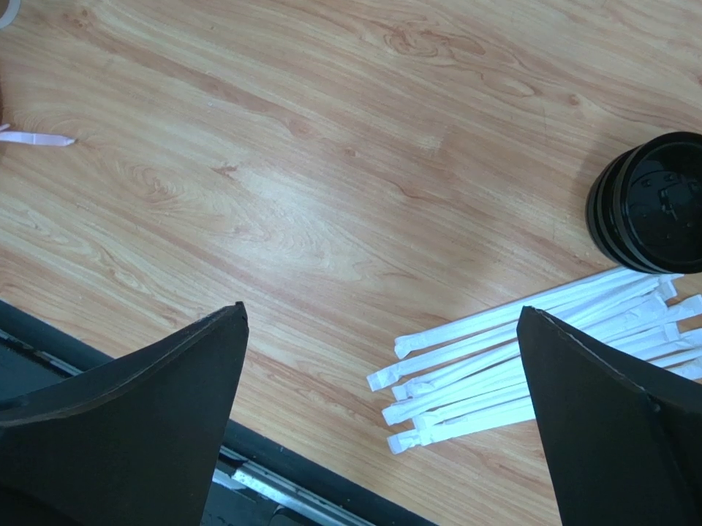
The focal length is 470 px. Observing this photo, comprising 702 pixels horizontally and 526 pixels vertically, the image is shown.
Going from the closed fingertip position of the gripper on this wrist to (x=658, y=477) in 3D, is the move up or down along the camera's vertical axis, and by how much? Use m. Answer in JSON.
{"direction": "down", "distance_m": 0.017}

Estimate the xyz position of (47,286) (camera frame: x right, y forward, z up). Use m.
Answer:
(-0.287, 0.464, -0.022)

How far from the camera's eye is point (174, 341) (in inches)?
4.47

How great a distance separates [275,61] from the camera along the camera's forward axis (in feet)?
1.333

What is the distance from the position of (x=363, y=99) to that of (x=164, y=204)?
0.661 feet

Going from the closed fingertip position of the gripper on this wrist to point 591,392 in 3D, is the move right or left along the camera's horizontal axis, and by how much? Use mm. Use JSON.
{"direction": "right", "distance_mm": 40}

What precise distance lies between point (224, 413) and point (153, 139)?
366 mm

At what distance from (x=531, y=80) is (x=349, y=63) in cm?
14.9

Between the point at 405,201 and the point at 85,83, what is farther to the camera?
the point at 85,83

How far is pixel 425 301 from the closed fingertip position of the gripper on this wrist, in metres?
0.250

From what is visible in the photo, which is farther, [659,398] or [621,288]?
[621,288]

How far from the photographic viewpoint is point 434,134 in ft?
1.257

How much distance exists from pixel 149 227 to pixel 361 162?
0.203 m

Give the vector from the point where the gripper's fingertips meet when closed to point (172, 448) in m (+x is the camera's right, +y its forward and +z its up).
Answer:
(-0.047, -0.048, -0.022)

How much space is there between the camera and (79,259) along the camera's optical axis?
0.456 metres

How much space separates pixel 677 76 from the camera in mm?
343

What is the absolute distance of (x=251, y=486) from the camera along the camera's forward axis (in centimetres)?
43.3

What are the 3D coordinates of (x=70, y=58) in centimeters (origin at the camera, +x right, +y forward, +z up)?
(-25.5, 44.4, 18.7)

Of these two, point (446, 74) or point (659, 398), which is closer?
point (659, 398)

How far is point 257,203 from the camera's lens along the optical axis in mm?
417

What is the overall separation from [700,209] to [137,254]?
1.494 feet

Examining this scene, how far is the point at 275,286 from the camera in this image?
0.419m

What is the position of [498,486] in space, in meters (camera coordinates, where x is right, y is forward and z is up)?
(0.125, 0.391, -0.189)

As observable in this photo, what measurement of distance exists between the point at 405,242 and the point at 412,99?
118 mm

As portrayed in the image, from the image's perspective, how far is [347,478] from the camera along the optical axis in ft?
1.365

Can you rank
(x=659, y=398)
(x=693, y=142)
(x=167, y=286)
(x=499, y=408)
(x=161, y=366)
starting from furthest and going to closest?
(x=167, y=286) → (x=499, y=408) → (x=693, y=142) → (x=161, y=366) → (x=659, y=398)

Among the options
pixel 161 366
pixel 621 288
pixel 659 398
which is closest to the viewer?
pixel 659 398
